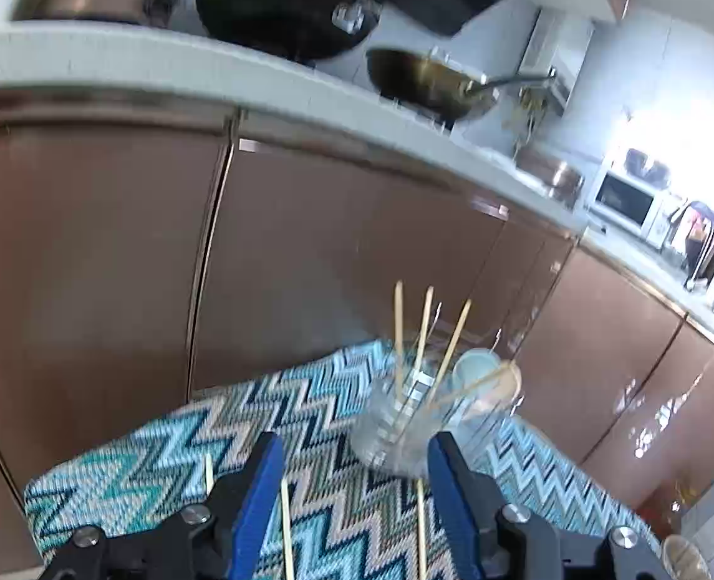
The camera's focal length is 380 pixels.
Comparing how far the zigzag cloth at pixel <362, 519> and the point at <133, 63> are from the camera, the nearer is the point at <133, 63>.
The copper cabinet doors at pixel <82, 295> appears at a camera distance of 10.8 inches.
The copper cabinet doors at pixel <82, 295> lies at a distance from the zigzag cloth at pixel <362, 519> of about 13.1 inches.
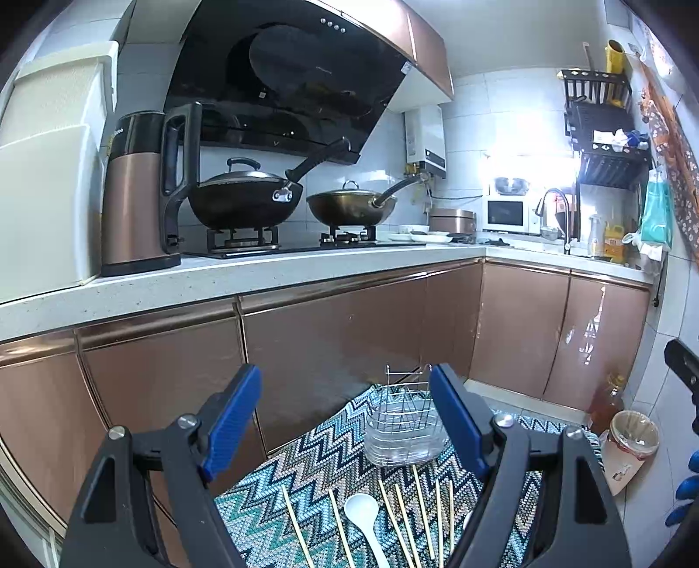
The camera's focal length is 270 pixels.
Comparing how far the point at <412, 349> and the zigzag-patterned cloth at pixel <315, 472> are from the camera, the nearer is the zigzag-patterned cloth at pixel <315, 472>.
The point at <278, 350> appears at a camera distance of 17.6 inches.
The kettle at pixel <140, 192> lies at a distance from the point at <322, 89> of about 27.8 inches.
